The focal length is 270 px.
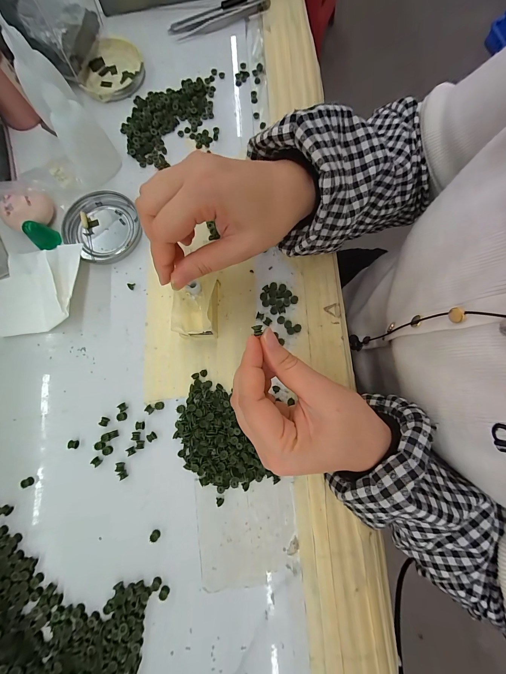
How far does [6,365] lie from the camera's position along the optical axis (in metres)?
0.258

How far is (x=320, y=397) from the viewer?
0.169m

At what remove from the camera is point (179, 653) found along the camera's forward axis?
0.216 meters

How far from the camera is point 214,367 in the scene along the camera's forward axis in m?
0.257

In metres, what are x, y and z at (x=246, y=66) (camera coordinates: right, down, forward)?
(-0.008, -0.325, 0.321)

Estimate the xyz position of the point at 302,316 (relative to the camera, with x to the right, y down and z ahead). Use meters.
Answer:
(0.050, -0.020, 0.266)

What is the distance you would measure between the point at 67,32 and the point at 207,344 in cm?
36.6

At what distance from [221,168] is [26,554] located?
13.59 inches

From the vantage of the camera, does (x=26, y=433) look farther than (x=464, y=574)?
Yes

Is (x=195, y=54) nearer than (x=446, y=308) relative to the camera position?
No

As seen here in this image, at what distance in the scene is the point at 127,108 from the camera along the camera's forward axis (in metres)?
0.311

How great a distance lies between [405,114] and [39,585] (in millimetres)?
535

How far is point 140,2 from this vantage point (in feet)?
1.085

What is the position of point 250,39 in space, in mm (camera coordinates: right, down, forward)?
(-3, -367, 328)

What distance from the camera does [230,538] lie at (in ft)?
0.761

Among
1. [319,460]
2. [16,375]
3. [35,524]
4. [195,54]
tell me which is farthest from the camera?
[195,54]

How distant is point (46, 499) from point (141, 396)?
0.387 feet

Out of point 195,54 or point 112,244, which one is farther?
point 195,54

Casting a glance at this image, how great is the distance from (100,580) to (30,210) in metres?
0.349

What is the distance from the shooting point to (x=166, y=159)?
0.982 ft

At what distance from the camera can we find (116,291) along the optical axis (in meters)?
0.273

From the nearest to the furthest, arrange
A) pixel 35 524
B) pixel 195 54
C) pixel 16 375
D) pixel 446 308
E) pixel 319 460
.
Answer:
pixel 319 460 → pixel 446 308 → pixel 35 524 → pixel 16 375 → pixel 195 54

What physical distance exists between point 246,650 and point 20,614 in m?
0.187
